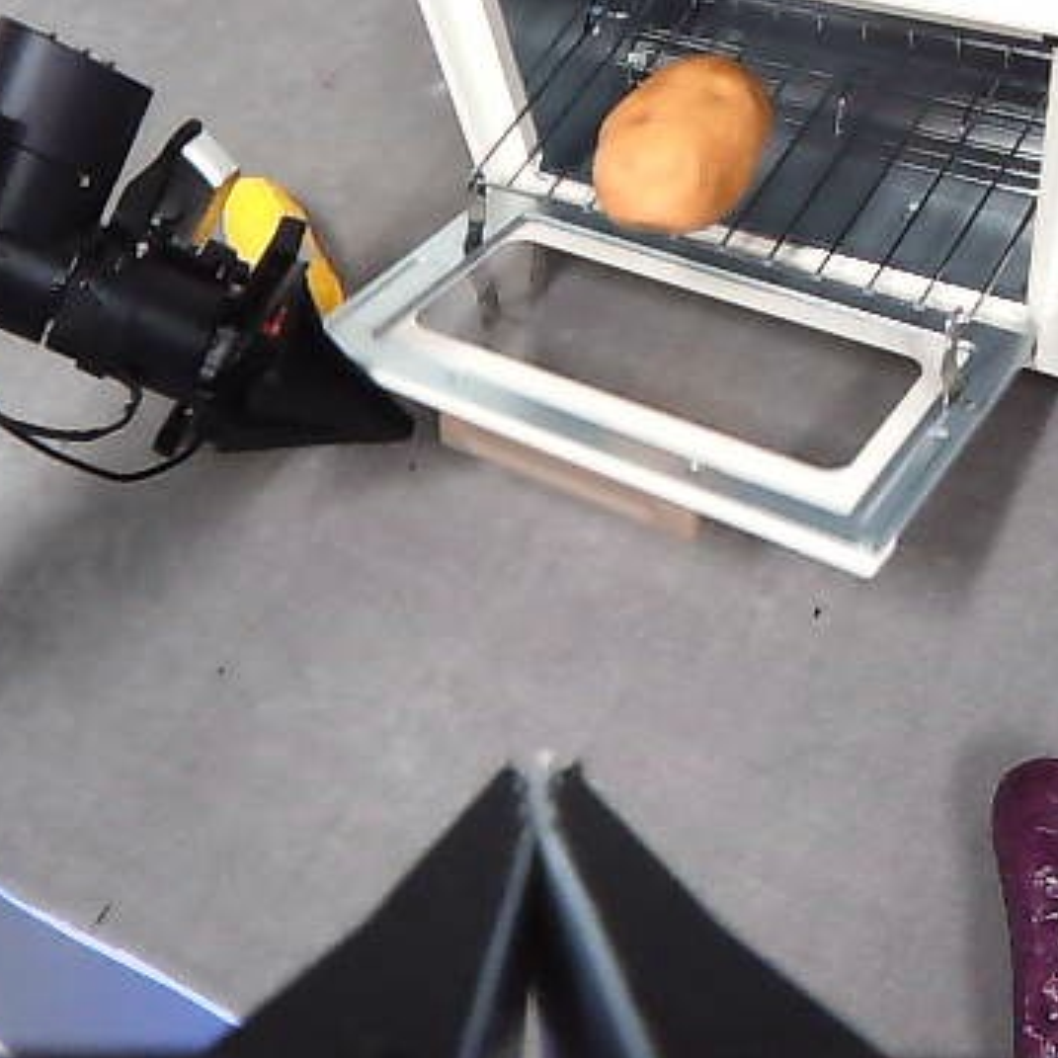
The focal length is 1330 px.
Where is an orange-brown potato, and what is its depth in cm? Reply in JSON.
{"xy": [680, 149], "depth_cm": 56.3}
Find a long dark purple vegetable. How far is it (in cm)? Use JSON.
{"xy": [1053, 831], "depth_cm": 46.4}
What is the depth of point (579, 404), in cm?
58.7
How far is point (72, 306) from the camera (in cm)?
53.5
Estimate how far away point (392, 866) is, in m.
0.55
